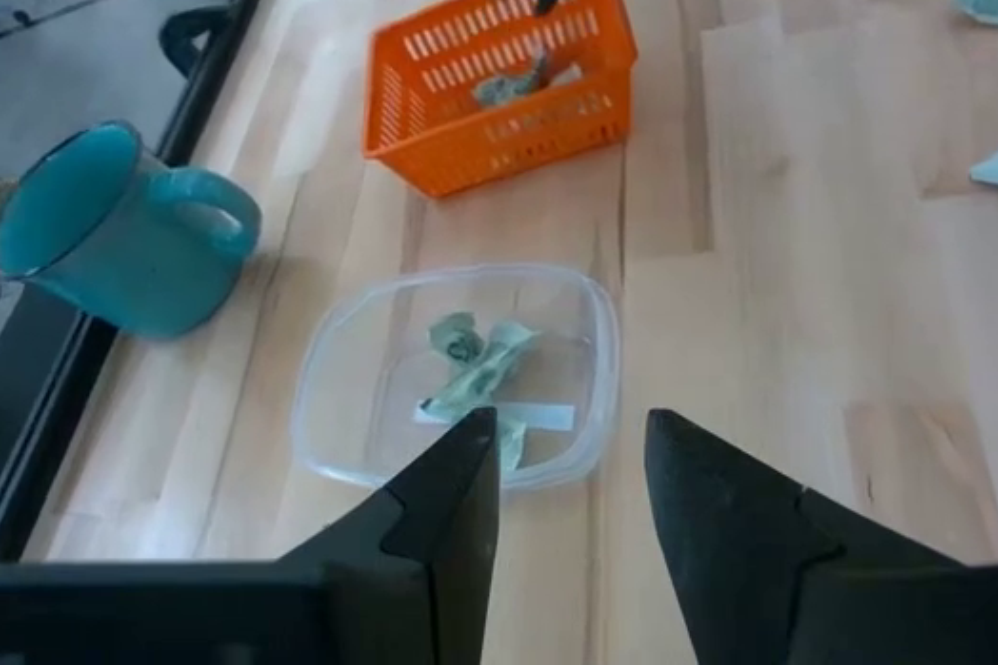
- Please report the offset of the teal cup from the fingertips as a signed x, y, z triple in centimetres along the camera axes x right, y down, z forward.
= (-22.6, -7.1, 22.7)
